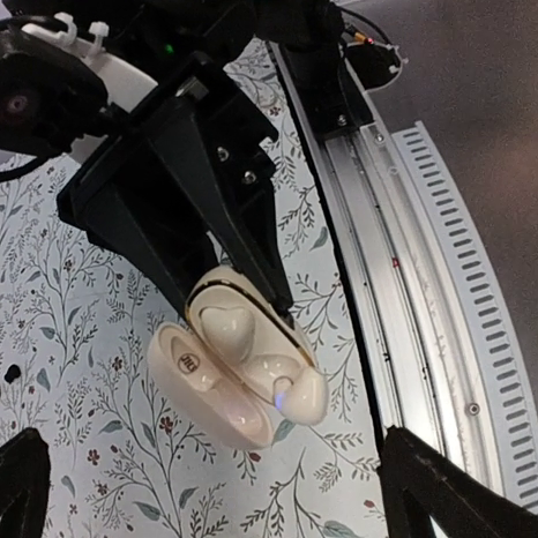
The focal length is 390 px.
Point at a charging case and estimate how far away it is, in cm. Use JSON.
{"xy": [225, 371], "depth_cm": 12.2}
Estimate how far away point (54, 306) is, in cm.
47.0
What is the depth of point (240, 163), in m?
0.163
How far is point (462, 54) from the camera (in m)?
0.377
